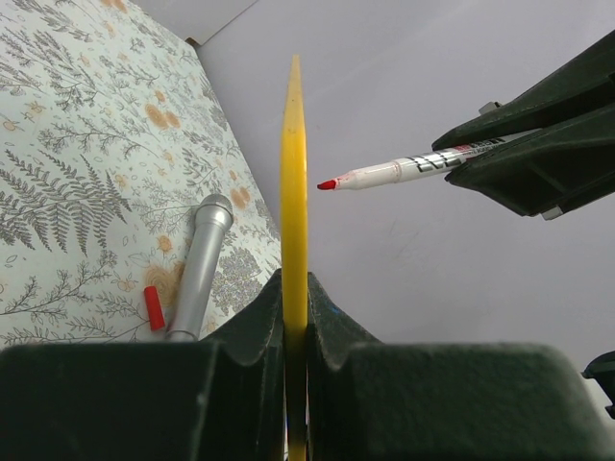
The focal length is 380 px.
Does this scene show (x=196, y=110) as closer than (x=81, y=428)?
No

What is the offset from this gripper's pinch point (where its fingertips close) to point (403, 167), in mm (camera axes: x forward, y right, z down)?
(3, 43, -45)

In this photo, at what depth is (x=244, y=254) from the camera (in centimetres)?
57.1

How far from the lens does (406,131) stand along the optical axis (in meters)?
0.69

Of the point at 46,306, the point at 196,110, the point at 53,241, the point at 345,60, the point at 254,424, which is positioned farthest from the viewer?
the point at 345,60

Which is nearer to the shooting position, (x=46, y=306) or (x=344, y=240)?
(x=46, y=306)

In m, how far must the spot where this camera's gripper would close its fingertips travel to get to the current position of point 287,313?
0.06

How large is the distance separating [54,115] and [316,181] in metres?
0.48

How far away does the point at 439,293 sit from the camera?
0.69 meters

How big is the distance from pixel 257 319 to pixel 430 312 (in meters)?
0.67

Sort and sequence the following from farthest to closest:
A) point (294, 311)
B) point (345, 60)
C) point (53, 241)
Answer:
1. point (345, 60)
2. point (53, 241)
3. point (294, 311)

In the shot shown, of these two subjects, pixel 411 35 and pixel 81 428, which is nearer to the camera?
pixel 81 428

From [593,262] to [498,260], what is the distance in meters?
0.14

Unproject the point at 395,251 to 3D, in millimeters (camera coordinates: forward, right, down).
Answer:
(713, 180, 32)

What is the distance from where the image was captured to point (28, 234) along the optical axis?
279 millimetres

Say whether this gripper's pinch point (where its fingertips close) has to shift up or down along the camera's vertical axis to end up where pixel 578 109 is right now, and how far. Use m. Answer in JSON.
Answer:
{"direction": "up", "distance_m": 0.079}

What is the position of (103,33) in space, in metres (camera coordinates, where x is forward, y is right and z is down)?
(0.497, -0.263, -0.268)

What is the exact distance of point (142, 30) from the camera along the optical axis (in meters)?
0.61

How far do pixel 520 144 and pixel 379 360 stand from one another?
6.43 inches

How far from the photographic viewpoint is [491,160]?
160 millimetres

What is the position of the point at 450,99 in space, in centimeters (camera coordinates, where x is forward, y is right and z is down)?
(66.8, 26.8, -24.0)

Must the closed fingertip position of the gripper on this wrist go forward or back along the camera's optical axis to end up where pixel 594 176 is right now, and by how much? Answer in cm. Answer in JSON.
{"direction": "forward", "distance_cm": 3.8}

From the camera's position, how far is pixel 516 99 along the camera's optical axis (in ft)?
0.56

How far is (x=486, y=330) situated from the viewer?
0.67 meters

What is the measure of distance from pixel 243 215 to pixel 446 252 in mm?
370

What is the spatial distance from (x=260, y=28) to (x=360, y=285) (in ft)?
1.86

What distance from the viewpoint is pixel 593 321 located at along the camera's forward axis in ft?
2.02
